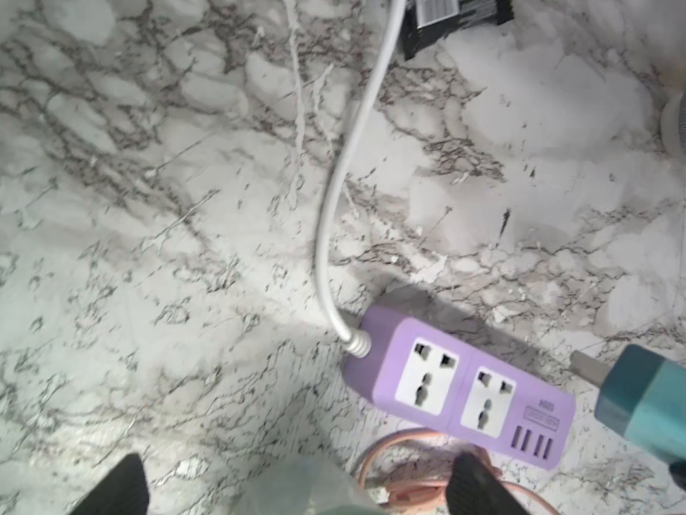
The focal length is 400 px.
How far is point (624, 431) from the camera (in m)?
0.151
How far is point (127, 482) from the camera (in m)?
0.086
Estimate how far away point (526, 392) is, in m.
0.246
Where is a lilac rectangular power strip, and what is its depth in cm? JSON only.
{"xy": [528, 417], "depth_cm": 24.8}
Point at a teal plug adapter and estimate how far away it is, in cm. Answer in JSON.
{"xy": [676, 414], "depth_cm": 14.1}
